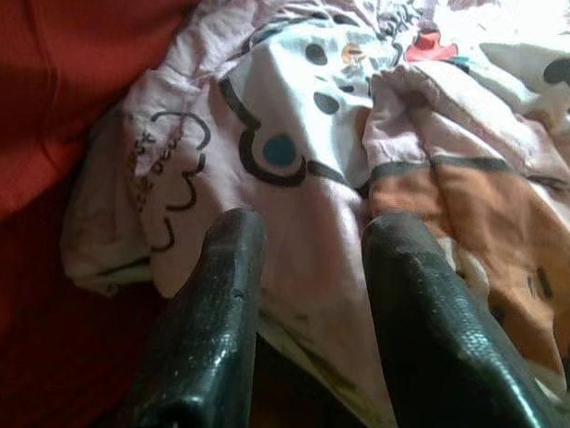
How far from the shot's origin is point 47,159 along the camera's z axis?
312 millimetres

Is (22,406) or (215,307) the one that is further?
(22,406)

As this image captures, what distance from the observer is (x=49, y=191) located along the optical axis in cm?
34.1

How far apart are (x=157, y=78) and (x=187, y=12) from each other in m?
0.10

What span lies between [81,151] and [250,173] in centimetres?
20.2

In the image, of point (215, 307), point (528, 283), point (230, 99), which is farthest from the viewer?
point (230, 99)

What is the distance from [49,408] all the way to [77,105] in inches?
14.86

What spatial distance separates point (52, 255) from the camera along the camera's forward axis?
390 millimetres

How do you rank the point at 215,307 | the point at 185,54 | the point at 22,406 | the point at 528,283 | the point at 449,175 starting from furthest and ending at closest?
1. the point at 22,406
2. the point at 185,54
3. the point at 449,175
4. the point at 528,283
5. the point at 215,307

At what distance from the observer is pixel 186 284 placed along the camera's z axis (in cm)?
6.9

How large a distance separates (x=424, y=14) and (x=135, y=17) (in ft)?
0.93

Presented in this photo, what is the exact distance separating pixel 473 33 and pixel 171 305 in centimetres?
42.7

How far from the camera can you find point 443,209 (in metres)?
0.23

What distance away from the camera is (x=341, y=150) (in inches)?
10.46

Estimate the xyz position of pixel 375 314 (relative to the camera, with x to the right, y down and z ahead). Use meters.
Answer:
(0.021, 0.024, 0.088)

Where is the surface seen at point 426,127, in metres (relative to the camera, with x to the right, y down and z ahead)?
(0.102, -0.062, 0.267)

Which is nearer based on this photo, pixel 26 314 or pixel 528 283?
pixel 528 283

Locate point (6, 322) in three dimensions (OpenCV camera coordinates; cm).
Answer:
(-27.4, 10.7, 36.5)

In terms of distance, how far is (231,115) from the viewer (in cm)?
29.4

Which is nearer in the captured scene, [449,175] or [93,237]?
[449,175]

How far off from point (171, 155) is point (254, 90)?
8.2 cm

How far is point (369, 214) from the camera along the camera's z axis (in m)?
0.25

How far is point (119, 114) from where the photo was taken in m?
0.34
